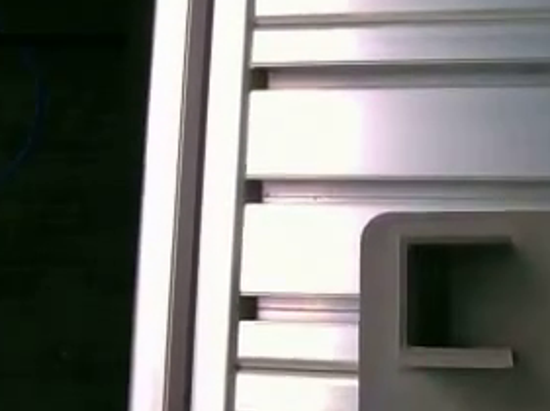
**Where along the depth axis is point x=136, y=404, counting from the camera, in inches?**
Roughly 10.2 inches.

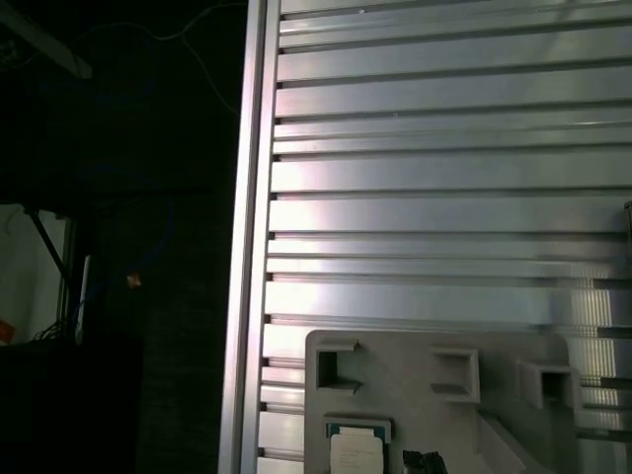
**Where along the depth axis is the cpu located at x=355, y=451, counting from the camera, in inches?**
Roughly 13.3 inches.

